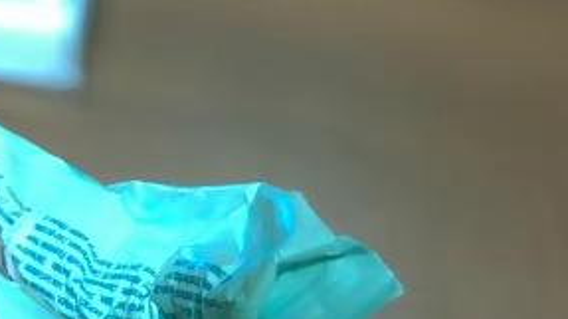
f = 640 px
1. Identify the one closer to the camera: pixel (20, 304) or pixel (109, 304).
a) pixel (20, 304)
b) pixel (109, 304)
b)
2. Quick one: pixel (8, 232) or pixel (206, 90), which is farther out from the camera?
a) pixel (206, 90)
b) pixel (8, 232)
a)
3. Depth of pixel (351, 82) from the viewer?
a) 3332 millimetres
b) 464 millimetres
c) 895 millimetres
d) 1727 millimetres
b)
4. Estimate depth: pixel (42, 300).
a) 124 millimetres
b) 237 millimetres
a)
